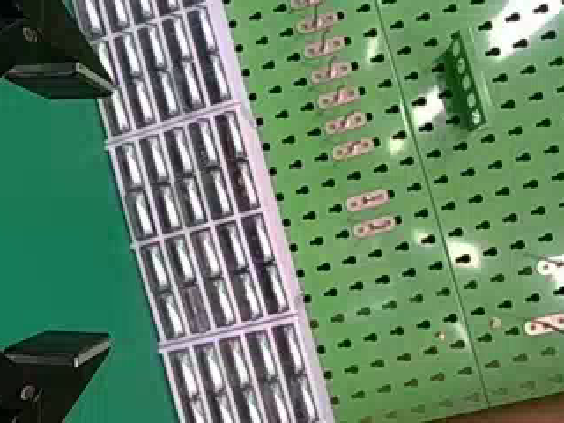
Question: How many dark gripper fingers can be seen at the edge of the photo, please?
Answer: Two gripper fingers

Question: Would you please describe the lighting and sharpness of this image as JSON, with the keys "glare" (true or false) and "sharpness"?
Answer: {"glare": true, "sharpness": "somewhat soft"}

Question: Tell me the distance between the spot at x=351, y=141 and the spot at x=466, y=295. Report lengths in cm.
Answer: It comes to 35.1 centimetres.

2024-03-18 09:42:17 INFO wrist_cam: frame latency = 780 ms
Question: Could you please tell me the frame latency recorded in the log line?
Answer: 780 ms

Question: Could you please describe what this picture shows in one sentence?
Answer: A gripper's two dark fingers are at the left edge, near a pale strip of shiny rectangular compartments beside a green perforated board with small pinkish fittings and a small green holder attached.

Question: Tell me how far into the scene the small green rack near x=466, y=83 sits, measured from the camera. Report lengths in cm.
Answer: The small green rack near x=466, y=83 sits about 64.5 centimetres away.

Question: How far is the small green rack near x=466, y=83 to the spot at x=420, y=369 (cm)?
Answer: Close to 51.7 centimetres.

